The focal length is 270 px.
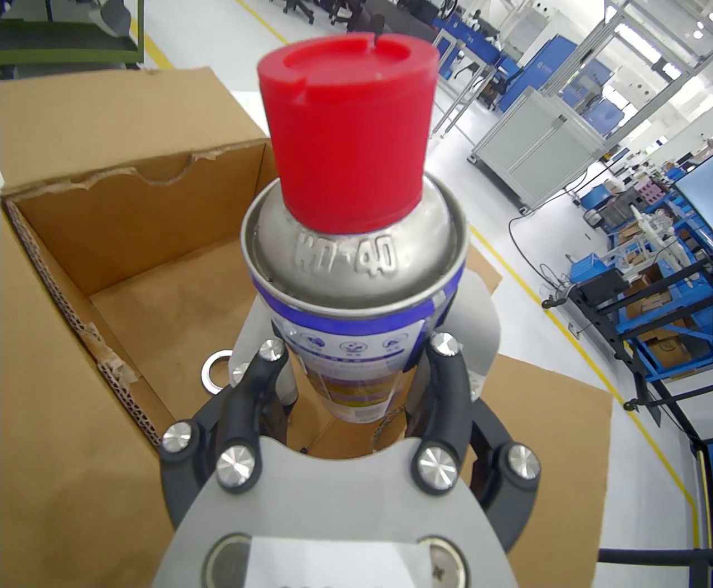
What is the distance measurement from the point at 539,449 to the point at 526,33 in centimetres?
617.8

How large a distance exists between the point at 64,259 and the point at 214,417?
0.870 feet

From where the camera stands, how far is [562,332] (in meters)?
1.881

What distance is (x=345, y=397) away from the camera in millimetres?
109

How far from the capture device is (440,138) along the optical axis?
2.842 meters

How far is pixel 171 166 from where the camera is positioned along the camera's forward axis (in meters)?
0.239

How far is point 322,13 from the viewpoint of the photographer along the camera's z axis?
3.679 m

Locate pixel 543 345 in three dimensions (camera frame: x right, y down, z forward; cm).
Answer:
(131.2, 41.2, 169.7)

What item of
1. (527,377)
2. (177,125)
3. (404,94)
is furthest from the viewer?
(177,125)

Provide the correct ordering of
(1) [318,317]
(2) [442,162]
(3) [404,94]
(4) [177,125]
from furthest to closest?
(2) [442,162] → (4) [177,125] → (1) [318,317] → (3) [404,94]

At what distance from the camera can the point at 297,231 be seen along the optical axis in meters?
0.065

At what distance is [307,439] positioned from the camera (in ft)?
0.977

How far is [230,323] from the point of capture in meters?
0.330

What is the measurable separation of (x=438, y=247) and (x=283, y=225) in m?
0.040

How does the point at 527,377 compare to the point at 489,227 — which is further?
the point at 489,227

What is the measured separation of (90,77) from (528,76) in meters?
5.557

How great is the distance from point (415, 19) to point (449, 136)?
1.506m

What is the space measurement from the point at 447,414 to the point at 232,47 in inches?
115.42

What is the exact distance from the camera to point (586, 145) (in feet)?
6.978

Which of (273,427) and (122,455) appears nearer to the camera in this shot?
(273,427)

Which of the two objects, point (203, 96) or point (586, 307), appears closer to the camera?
point (203, 96)

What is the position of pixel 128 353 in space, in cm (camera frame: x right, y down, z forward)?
(-22.6, 7.3, 26.9)

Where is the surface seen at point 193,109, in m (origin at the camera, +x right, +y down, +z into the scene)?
(-0.159, -0.181, 0.267)
